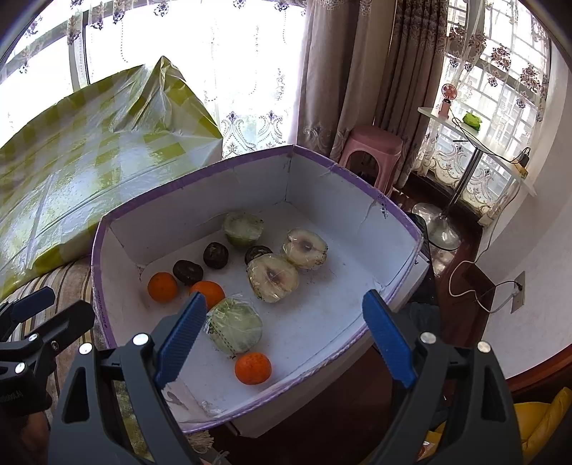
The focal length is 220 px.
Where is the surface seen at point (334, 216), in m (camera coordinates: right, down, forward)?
(0.076, -0.029, 0.337)

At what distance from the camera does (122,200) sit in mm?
226

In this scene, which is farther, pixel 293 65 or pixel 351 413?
pixel 293 65

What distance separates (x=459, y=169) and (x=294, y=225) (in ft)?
5.222

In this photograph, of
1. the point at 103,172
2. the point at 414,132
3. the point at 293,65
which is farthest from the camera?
the point at 414,132

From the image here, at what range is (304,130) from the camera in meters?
1.062

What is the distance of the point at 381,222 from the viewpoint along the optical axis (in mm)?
271

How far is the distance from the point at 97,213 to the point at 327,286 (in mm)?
332

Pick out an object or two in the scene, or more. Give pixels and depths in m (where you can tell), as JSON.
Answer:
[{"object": "small glass side table", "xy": [475, 132]}, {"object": "pink stool", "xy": [371, 143], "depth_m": 0.980}, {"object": "purple-rimmed white box", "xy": [117, 221], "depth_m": 0.213}]

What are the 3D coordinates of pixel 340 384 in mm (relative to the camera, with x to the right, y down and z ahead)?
(204, 552, 663)

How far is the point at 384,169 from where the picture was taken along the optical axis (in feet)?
3.334

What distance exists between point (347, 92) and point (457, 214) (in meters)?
1.268

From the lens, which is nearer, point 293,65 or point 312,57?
point 312,57

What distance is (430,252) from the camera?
1.111 metres

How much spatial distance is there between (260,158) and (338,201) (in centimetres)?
13.2

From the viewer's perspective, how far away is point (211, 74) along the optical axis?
69.6 cm

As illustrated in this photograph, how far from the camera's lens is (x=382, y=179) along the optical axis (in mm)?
1055

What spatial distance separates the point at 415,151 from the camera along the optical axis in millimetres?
1199
